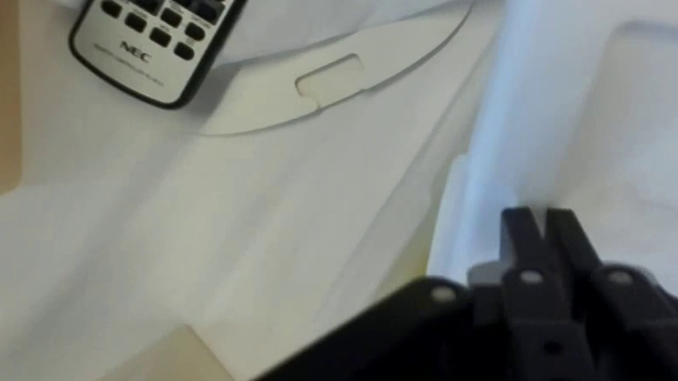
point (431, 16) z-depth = 26.4 cm
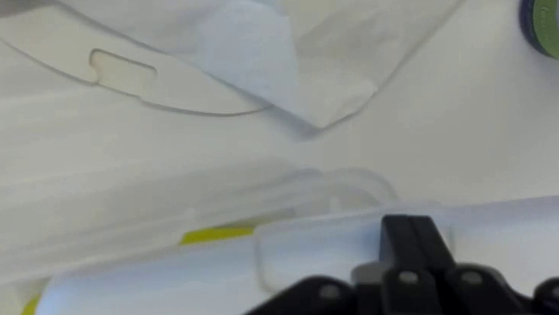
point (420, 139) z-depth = 28.8 cm
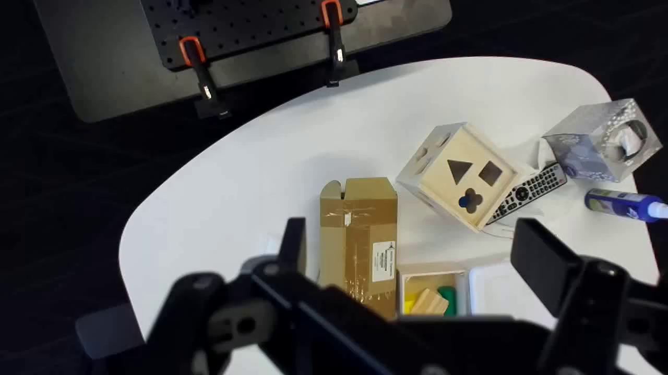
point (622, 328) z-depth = 8.6 cm
